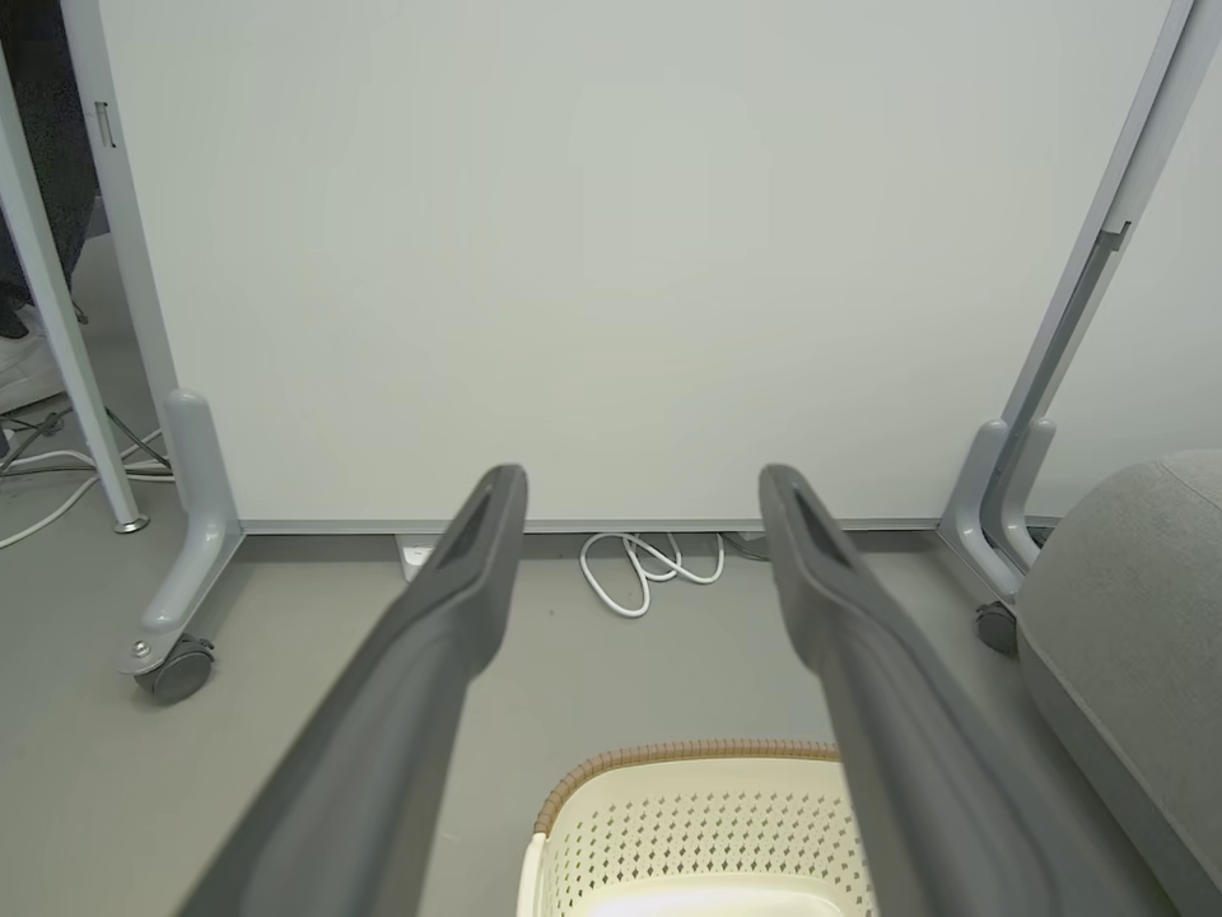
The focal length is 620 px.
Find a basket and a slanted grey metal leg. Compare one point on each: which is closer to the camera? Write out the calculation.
Basket: pixel (700, 829), depth ≈ 47.3 cm
Slanted grey metal leg: pixel (214, 533), depth ≈ 66.3 cm
Comparison: 47.3 < 66.3
Closer to the camera: basket
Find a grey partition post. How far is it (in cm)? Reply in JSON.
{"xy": [984, 517], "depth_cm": 89.4}
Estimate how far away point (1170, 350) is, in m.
0.783
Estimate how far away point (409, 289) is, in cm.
59.6
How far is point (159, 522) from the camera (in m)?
0.787
